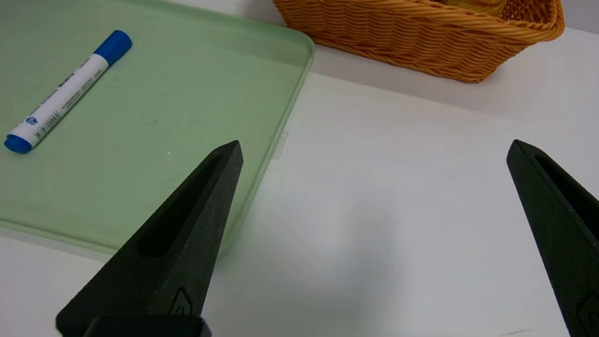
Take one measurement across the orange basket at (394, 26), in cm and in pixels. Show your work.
True size ≈ 25.7 cm
Edge pixels: (291, 27), (564, 27)
Apparent size = 564 - 291 = 273 px
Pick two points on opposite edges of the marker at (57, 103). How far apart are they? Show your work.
True size ≈ 14.3 cm
Edge pixels: (11, 150), (127, 34)
Apparent size = √((127 - 11)² + (150 - 34)²) = 164 px
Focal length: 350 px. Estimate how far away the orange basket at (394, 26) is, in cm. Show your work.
Depth = focal length × true size / apparent size = 350 × 25.7 / 273 = 32.9 cm
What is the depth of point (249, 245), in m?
0.242
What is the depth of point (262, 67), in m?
0.345
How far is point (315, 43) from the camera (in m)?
0.380
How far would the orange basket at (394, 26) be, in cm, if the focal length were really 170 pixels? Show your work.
Depth = focal length × true size / apparent size = 170 × 25.7 / 273 = 16.0 cm
